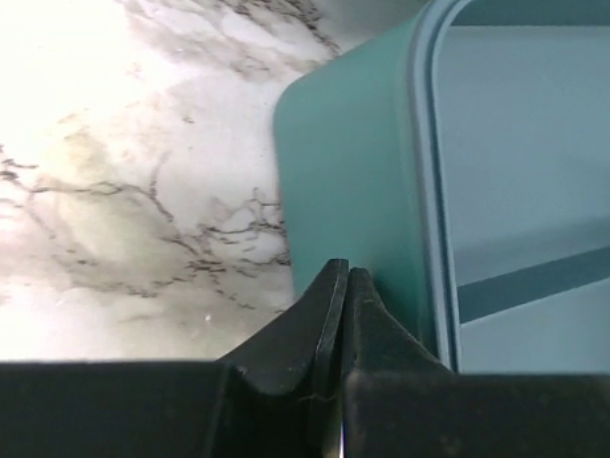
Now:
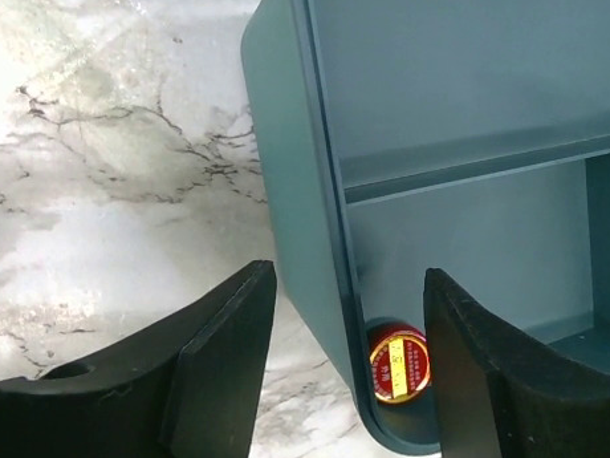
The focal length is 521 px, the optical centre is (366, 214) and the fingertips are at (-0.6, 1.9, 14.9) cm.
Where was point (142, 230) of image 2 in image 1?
[103, 324]
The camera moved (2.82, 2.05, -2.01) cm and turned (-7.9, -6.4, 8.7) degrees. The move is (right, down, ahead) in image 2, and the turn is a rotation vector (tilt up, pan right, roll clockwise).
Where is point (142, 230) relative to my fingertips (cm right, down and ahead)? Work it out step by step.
In image 1: (103, 324)
Lens distortion: small
Without the rotation = (103, 324) rotated by (7.9, 6.4, -8.7) degrees = (190, 279)
Disparity in y = 279 - 230 = 49 px
Pixels from centre = 279 - 214 = 65 px
Depth = (focal length * move down - pixels from centre * move ahead) / disparity = (521 * 2.05 - 65 * (-2.01)) / 49 = (1068.05 - (-130.65)) / 49 = 1198.7 / 49 = 24.5 cm
Right of the camera = (x - centre x) * depth / focal length = (142 - 366) * 24.5 / 521 = -10.5 cm
Down from the camera = (y - centre y) * depth / focal length = (230 - 214) * 24.5 / 521 = 0.8 cm
From the fingertips = (right, down, depth) - fingertips = (-10.5, 0.8, 24.5) - (-0.6, 1.9, 14.9) = (-9.9, -1.1, 9.6) cm
Is that point where the fingertips would close? no
